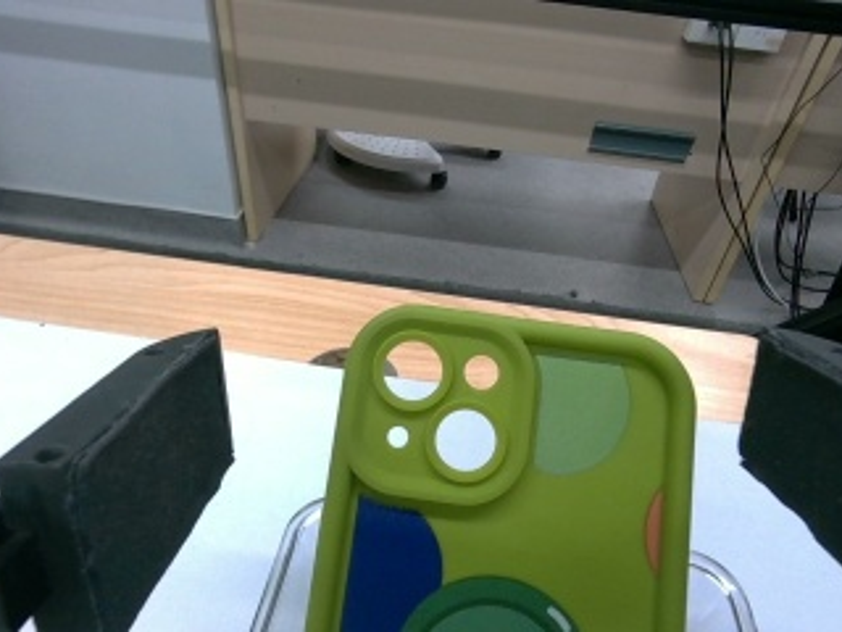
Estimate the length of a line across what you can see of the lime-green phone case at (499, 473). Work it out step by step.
True size ≈ 7.7 cm
Edge pixels: (329, 466), (691, 482)
Size in the image = √((691 - 329)² + (482 - 466)²) = 362 px
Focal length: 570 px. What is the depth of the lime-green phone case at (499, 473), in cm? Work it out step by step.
Distance from the camera = focal length × true size / size in the image = 570 × 7.7 / 362 = 12.1 cm
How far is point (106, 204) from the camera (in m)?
1.449
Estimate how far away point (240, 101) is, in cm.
127.5
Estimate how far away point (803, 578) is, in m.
0.201
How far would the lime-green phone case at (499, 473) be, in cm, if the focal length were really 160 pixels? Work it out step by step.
Distance from the camera = focal length × true size / size in the image = 160 × 7.7 / 362 = 3.4 cm
